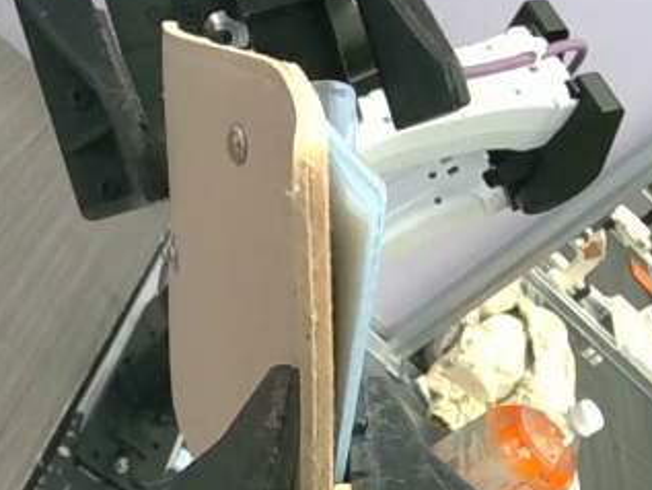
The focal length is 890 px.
- How much distance separates the camera from the spot at (348, 40)? Roughly is fine.
- 31 centimetres.
- How much distance separates the camera from the spot at (443, 186)? Roughly is fine.
- 57 centimetres.
- How much distance separates the camera from the spot at (7, 46)? Roughly is fine.
- 87 centimetres.
- How much distance separates the camera from the spot at (414, 386)? Roughly is fine.
- 101 centimetres.
- How much distance separates the camera from the spot at (605, 250)? Roughly is fine.
- 147 centimetres.
- How much distance separates the camera from the spot at (453, 256)? Roughly is fine.
- 97 centimetres.
- Now find how far the spot at (605, 250) is from the spot at (443, 186). Roughly is fine.
- 98 centimetres.
